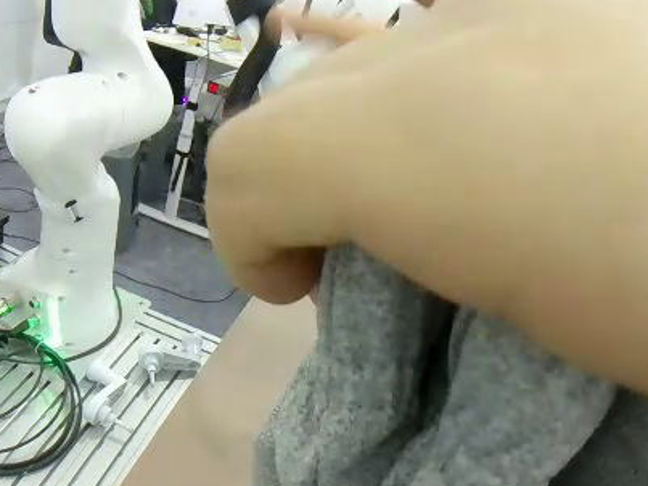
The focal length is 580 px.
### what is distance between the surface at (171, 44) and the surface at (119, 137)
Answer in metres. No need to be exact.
1.8 m

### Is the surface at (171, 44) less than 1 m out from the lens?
No

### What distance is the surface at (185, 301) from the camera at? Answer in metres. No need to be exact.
2.3 m

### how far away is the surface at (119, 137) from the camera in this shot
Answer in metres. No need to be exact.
0.7 m

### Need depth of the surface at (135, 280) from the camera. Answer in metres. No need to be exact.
2.3 m

